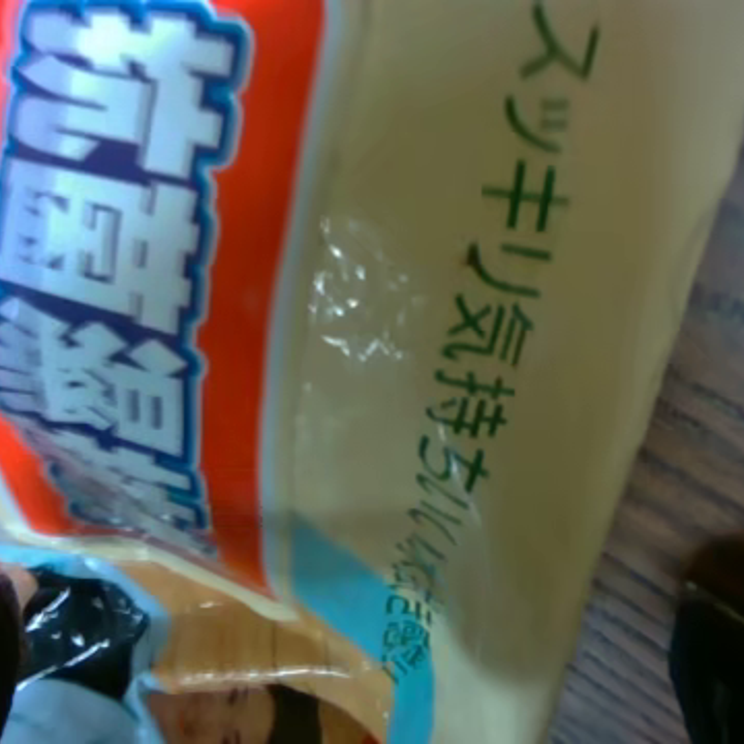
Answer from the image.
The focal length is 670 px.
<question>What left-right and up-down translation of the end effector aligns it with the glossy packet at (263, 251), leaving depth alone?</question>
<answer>7 mm to the left / 54 mm up</answer>
